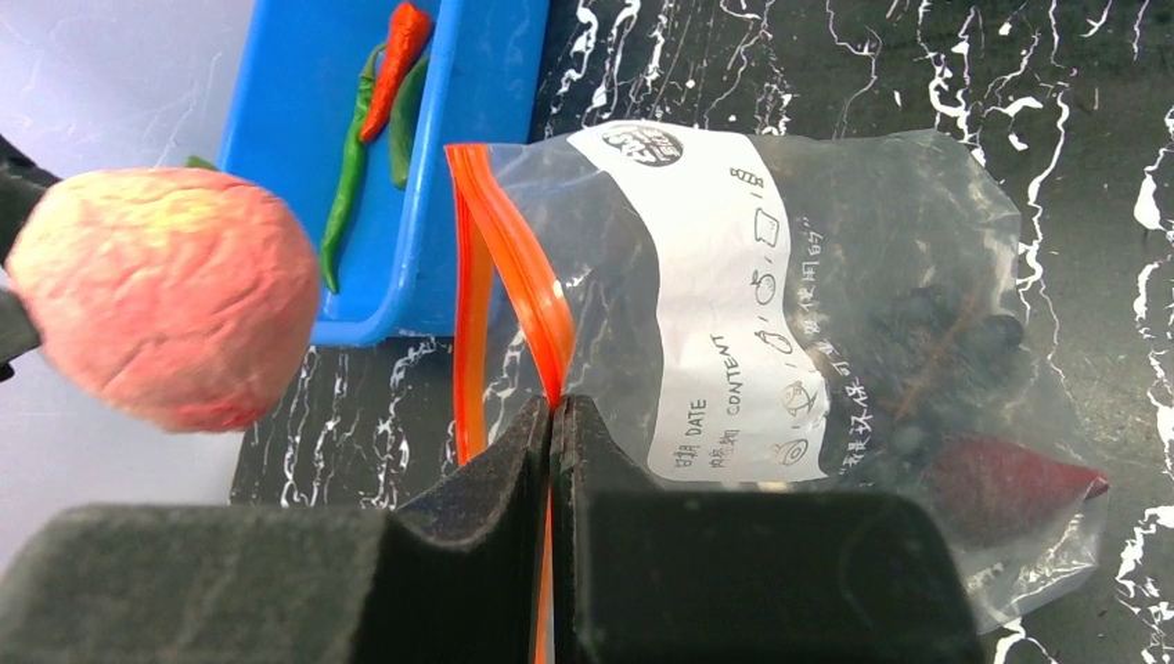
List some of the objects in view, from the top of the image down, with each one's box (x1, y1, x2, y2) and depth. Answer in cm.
1. blue plastic basket: [220, 0, 548, 346], 59.5 cm
2. red chili pepper: [360, 1, 433, 142], 59.7 cm
3. green chili pepper: [320, 44, 385, 293], 62.1 cm
4. green chili pepper: [390, 54, 429, 190], 58.2 cm

